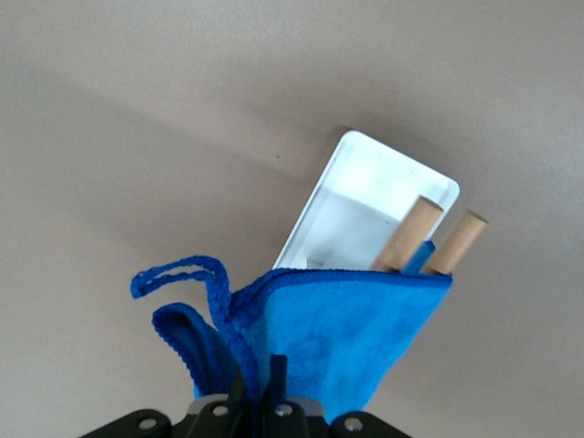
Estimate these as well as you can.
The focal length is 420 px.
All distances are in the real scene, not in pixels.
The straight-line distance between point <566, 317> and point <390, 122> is 259 millimetres.
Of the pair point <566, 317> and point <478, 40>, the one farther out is point <566, 317>.
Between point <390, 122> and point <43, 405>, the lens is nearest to point <390, 122>.
